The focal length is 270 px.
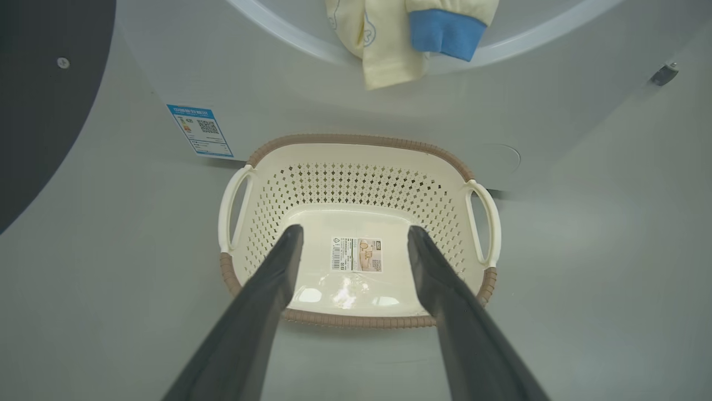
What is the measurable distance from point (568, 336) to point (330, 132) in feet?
1.52

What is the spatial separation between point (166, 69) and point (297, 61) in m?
0.17

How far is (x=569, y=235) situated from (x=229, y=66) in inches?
23.53

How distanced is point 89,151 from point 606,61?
77.7 centimetres

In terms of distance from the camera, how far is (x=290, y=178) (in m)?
0.41

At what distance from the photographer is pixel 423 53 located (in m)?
0.25

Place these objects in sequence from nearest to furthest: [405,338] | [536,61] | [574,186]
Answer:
1. [536,61]
2. [405,338]
3. [574,186]

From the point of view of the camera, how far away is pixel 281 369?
34.8 centimetres

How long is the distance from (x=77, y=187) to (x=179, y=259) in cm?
23.6

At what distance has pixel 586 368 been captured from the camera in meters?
0.37

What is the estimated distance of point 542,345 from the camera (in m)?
0.38

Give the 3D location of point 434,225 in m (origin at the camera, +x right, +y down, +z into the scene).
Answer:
(0.121, 0.049, 0.413)

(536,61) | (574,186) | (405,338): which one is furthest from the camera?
(574,186)

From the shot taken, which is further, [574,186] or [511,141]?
[574,186]

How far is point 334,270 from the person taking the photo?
41.1 cm

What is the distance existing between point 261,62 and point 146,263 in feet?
1.16

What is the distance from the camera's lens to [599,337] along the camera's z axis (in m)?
0.39

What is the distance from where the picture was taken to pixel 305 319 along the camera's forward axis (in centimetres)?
25.2

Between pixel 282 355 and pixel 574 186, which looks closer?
pixel 282 355

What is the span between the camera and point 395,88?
31.9cm

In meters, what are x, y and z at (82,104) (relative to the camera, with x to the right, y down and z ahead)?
(-0.215, -0.070, 0.203)

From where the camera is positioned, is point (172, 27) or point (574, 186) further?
point (574, 186)

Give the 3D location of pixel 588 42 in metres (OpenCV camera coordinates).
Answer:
(0.227, -0.147, 0.252)
